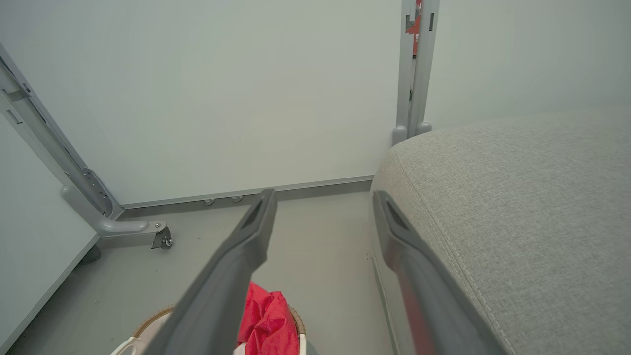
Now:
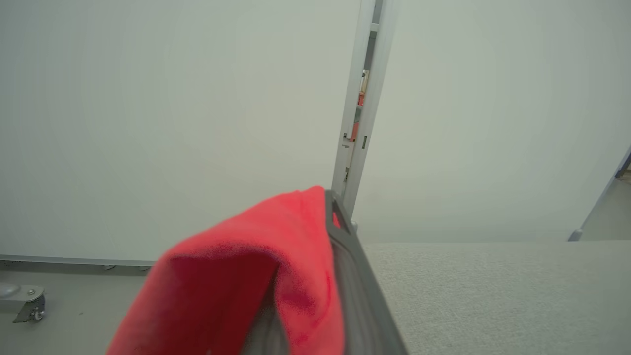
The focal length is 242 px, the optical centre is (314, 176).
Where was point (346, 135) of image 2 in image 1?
[409, 17]
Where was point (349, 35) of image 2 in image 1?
out of view
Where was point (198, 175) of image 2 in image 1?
[264, 100]
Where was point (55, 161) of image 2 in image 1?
[143, 113]
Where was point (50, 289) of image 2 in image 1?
[170, 223]
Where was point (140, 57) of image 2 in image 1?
out of view
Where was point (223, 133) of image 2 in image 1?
[278, 48]
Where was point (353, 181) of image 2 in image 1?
[423, 74]
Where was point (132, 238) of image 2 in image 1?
[222, 171]
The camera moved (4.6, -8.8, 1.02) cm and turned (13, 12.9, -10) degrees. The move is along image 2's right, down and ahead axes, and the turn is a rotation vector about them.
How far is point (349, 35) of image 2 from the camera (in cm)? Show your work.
Match in image 1: out of view, so can't triangulate
Depth by eye: about 54.2 cm
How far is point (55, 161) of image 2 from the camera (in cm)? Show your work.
Match in image 1: (143, 113)
Lens distortion: too large to triangulate
Depth by eye: about 54.8 cm
